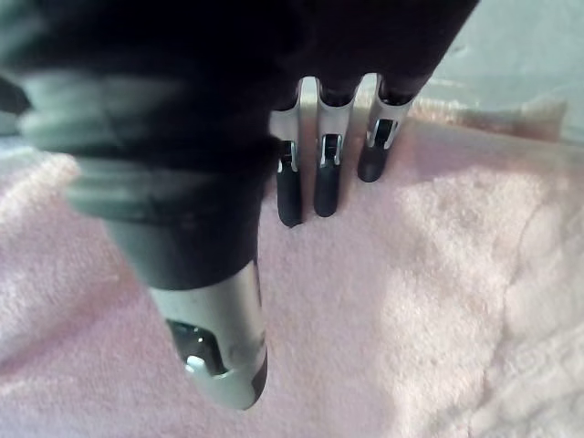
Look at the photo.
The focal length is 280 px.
[request] If I'm looking through this camera, how far away is the point at x=570, y=379? Answer in cm. Number only.
[reply] 16.1
[request] Let me know the depth of the point at x=322, y=49. Answer in cm. Number only.
[reply] 6.0
[request] If you stretched a string from the point at x=55, y=385 straight to the point at x=570, y=379, how long would it be? Answer in cm. Number only.
[reply] 30.5
